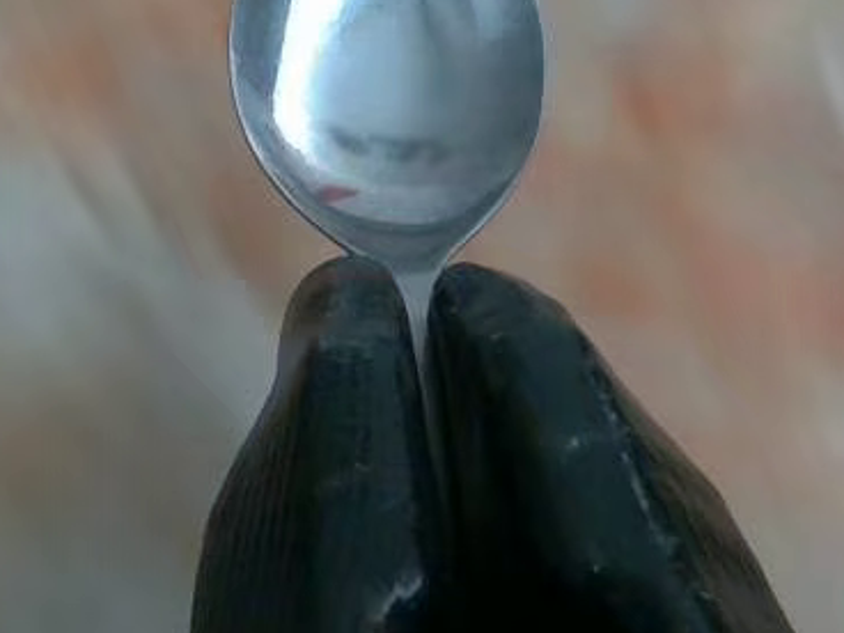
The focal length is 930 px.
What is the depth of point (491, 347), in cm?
7.4
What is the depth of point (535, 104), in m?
0.120
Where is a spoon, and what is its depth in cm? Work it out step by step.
Position in the image: (386, 56)
Edge pixels: (237, 0), (523, 159)
Size in the image = √((523 - 237)² + (159 - 0)²) = 327 px
Physical size ≈ 4.2 cm
Distance = focal length · physical size / size in the image = 930 · 4.2 / 327 = 11.9 cm
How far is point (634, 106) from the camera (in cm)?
22.7
